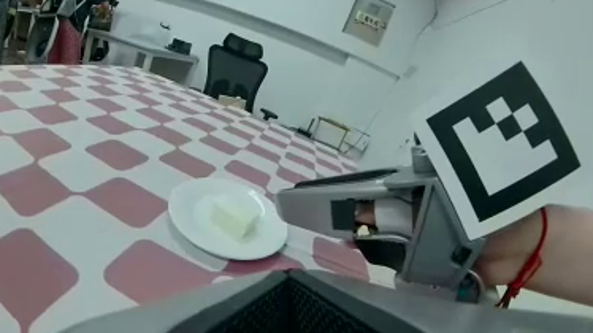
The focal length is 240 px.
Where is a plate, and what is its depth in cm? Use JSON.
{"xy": [187, 216], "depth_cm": 26.4}
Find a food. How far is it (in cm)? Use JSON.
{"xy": [233, 219], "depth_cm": 27.3}
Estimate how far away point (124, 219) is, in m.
0.223
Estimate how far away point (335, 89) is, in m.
2.790
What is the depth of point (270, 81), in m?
2.868
